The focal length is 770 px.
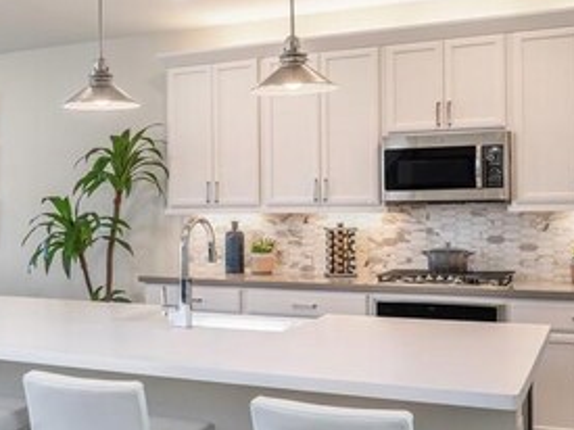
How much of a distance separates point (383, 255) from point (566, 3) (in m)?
1.86

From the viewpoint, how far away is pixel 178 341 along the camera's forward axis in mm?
2562

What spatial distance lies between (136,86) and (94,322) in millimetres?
3130

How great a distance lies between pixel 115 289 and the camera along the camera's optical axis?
5877 millimetres

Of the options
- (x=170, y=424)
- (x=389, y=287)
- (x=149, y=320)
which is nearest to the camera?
(x=170, y=424)

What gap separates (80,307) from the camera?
3.45m

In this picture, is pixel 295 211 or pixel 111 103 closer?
pixel 111 103

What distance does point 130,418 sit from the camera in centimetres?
208

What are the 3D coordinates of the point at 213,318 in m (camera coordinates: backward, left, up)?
(-3.20, 0.31, -0.43)

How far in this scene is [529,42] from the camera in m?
4.54

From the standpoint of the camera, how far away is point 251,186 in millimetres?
5152

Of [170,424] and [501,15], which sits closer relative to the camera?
[170,424]

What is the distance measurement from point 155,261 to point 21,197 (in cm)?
138

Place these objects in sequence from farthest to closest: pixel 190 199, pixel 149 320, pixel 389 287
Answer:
pixel 190 199 → pixel 389 287 → pixel 149 320

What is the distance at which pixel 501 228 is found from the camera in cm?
492

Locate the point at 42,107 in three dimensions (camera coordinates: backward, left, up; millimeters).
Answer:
(-6112, 1980, 870)

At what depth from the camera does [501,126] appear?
15.1ft

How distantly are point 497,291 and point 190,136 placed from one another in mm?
2283

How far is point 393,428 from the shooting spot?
6.00 feet

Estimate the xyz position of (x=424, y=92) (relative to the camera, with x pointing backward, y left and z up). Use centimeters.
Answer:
(-475, -81, 73)

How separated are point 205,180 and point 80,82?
1490 mm

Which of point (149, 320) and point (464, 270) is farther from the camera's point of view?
point (464, 270)

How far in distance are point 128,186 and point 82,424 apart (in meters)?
3.41
